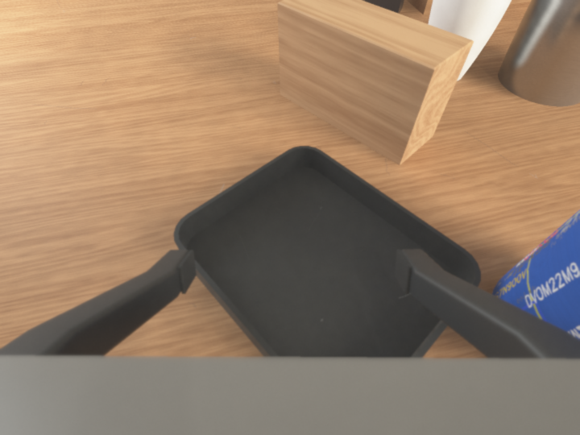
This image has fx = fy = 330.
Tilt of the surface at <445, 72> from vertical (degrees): 0
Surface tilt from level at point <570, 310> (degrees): 90
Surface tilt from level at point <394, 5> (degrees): 90
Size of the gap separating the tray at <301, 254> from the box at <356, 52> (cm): 4.3
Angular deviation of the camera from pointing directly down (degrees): 37
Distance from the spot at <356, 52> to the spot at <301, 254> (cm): 12.8
